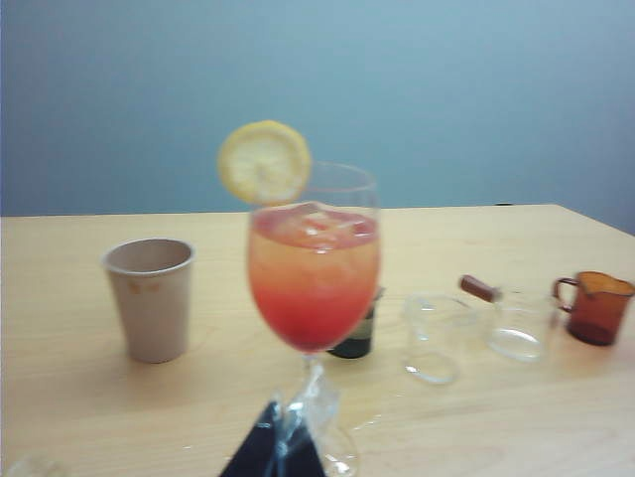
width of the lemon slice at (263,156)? 5.0 cm
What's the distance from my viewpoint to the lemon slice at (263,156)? 24.1 cm
